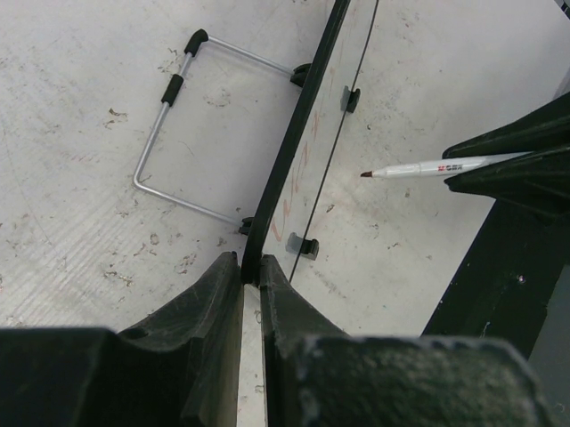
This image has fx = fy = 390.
* **fingertip-to-white marker distance (millimeters):** 153
